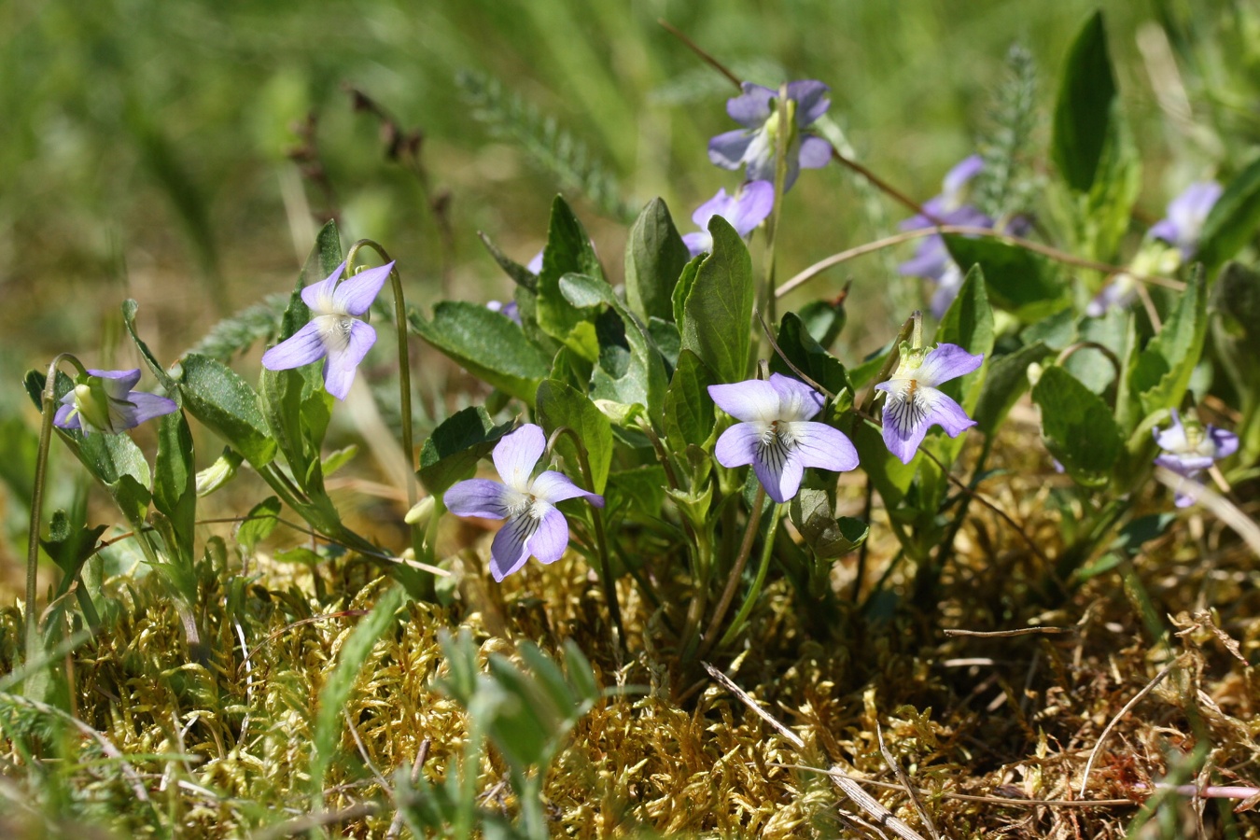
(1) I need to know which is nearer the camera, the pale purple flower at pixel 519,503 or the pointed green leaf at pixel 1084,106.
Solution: the pale purple flower
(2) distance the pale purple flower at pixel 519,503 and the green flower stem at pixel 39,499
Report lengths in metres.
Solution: 0.068 metres
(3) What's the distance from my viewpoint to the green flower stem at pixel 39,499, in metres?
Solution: 0.207 metres
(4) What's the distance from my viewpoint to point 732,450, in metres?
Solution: 0.198 metres
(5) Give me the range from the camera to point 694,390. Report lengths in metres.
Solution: 0.209 metres
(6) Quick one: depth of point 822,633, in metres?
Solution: 0.238 metres
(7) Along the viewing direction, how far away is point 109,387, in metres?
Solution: 0.209 metres
